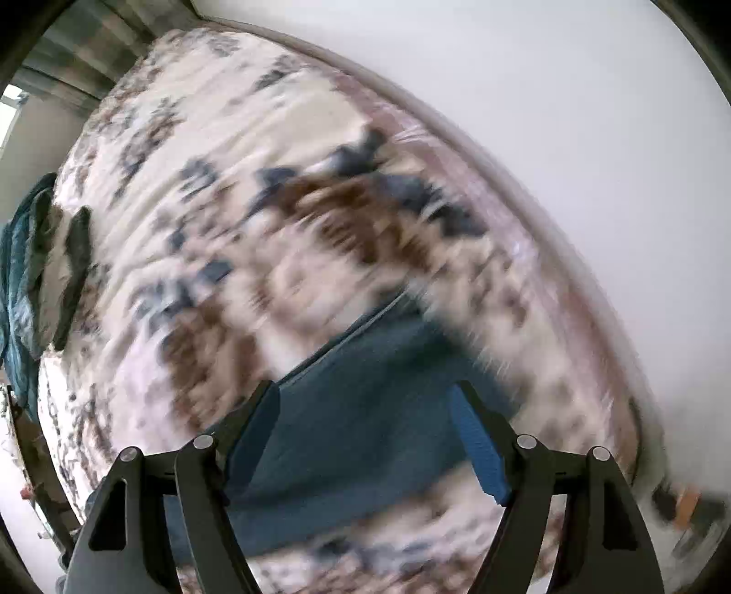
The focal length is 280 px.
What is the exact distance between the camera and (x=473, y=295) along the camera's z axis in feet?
0.67

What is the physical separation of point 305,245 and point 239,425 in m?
0.18

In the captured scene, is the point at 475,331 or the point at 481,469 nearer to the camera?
the point at 481,469

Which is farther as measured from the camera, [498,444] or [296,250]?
[296,250]

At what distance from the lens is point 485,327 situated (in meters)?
0.20

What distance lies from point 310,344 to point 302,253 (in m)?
0.08

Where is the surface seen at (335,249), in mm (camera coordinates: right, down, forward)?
(-22, -51, 230)

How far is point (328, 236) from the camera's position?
233 millimetres

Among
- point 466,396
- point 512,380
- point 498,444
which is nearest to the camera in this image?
point 498,444

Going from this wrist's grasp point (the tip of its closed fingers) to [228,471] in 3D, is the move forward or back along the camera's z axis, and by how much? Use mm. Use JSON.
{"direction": "back", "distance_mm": 64}

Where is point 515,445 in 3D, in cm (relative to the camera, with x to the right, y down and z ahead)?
(4.8, 4.2, 7.1)

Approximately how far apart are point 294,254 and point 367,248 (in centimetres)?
6.4

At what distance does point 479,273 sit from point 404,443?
0.464 feet

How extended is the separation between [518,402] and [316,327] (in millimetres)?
173

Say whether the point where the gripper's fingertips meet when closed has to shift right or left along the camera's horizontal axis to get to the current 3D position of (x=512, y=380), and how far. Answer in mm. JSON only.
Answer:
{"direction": "right", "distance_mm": 114}

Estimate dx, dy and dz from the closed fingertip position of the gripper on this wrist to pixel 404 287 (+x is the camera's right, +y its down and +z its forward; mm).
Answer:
(31, -54, 86)

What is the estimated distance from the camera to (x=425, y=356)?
0.20 metres

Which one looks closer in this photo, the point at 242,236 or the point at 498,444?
the point at 498,444

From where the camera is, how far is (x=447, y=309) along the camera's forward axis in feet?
0.68

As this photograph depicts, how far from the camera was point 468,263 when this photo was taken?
0.21 metres

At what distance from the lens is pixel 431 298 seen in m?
0.21

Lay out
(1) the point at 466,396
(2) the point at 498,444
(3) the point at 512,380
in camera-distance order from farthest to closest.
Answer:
(3) the point at 512,380, (1) the point at 466,396, (2) the point at 498,444

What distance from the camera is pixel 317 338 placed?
227 millimetres

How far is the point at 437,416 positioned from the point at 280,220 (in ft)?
0.70

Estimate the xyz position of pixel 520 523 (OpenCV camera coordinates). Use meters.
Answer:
(0.036, 0.049, 0.043)

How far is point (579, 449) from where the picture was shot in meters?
0.16

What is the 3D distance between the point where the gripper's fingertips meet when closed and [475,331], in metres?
0.11
